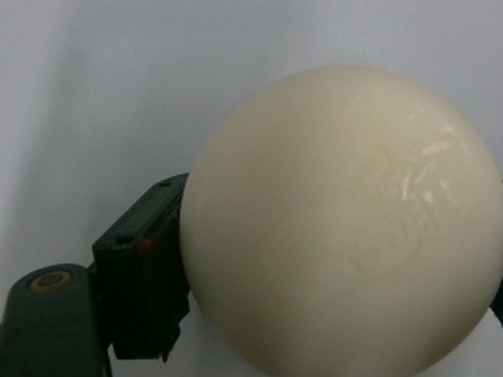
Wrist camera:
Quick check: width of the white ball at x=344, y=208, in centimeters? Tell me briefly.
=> The width across the white ball at x=344, y=208 works out to 6.0 centimeters.
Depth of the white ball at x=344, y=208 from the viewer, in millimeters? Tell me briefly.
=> Measured from the camera, the white ball at x=344, y=208 is 65 millimeters away.
